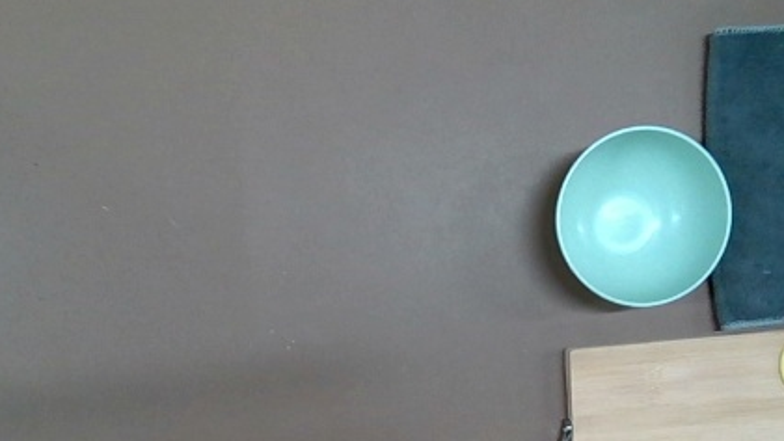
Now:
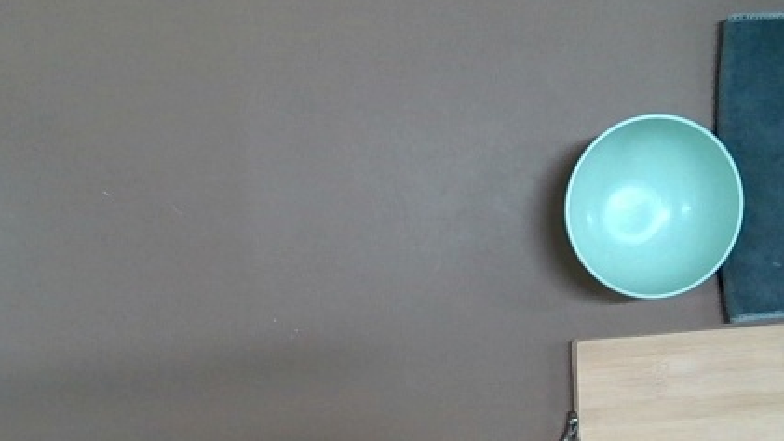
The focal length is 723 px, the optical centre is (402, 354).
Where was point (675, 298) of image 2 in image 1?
[666, 306]
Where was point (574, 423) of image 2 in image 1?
[568, 431]
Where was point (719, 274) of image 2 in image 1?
[710, 282]
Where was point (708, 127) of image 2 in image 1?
[696, 138]
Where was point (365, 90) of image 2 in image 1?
[359, 105]
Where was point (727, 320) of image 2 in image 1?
[718, 328]
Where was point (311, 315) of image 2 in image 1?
[308, 326]
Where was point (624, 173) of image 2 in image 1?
[614, 184]
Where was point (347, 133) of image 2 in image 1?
[341, 146]
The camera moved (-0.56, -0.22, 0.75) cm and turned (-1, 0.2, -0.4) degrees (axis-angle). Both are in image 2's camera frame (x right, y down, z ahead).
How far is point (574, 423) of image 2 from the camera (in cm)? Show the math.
Match in image 1: (568, 431)
Lens distortion: small
Without the rotation = (568, 431) rotated by (1, -0.2, 0.4) degrees = (565, 419)
Parallax in x = 565 - 574 = -9 px, too small to triangulate
Estimated depth: about 59.0 cm
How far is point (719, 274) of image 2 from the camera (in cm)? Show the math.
Match in image 1: (710, 282)
Lens distortion: small
Without the rotation = (710, 282) rotated by (1, -0.2, 0.4) degrees = (708, 271)
Parallax in x = 708 - 719 = -11 px
Pixels from centre = 708 - 402 = 306 px
Depth = (focal length * move right - pixels from centre * move ahead) / parallax = (723 * (-0.56) - 306 * 0.75) / (-11) = (-404.88 - 229.5) / (-11) = -634.38 / (-11) = 57.7 cm
